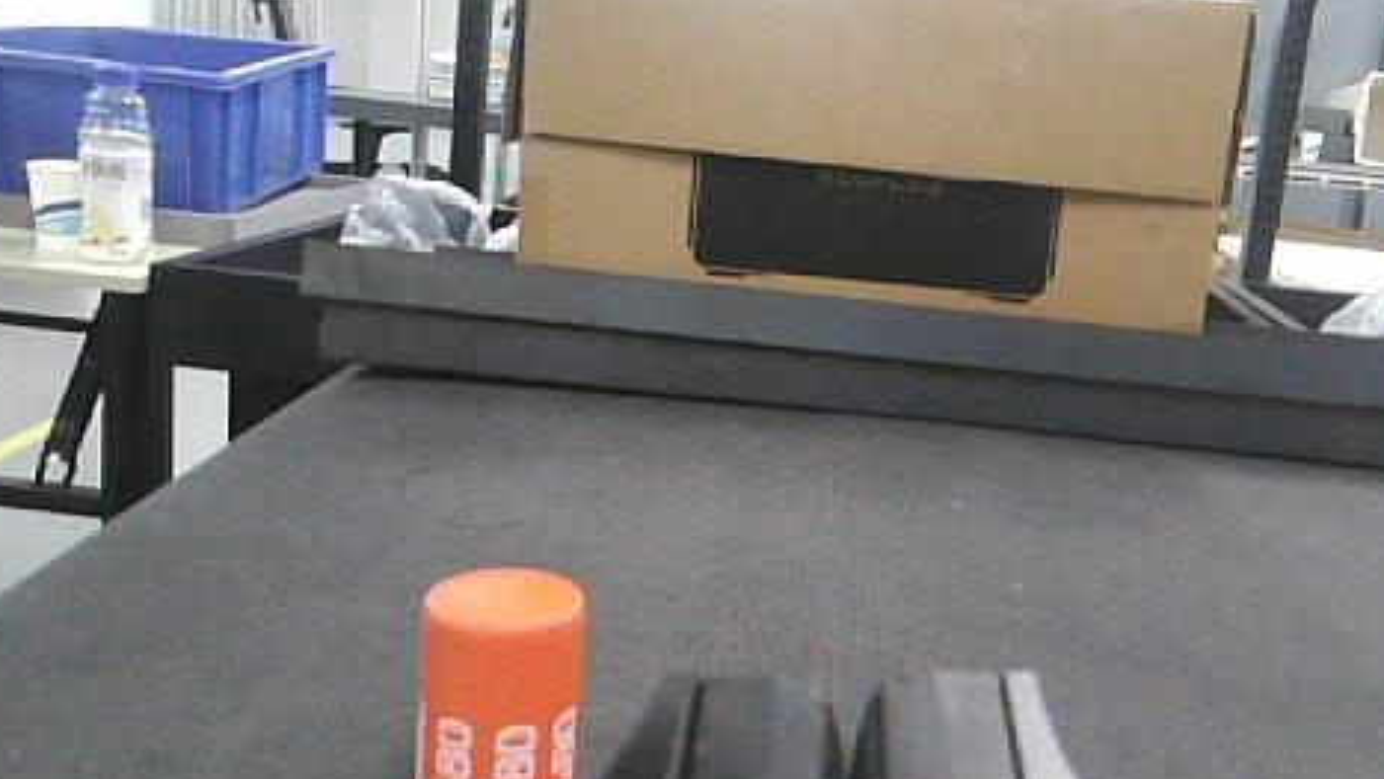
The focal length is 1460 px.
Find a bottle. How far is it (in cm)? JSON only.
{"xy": [117, 128], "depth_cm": 140.9}
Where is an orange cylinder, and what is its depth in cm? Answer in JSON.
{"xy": [505, 632], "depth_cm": 40.4}
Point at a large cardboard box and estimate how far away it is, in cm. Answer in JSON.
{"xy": [860, 128], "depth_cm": 94.7}
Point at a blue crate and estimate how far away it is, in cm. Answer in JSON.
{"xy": [241, 105], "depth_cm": 160.7}
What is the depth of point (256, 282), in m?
1.371
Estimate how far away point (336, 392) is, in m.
0.932
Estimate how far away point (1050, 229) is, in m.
0.971
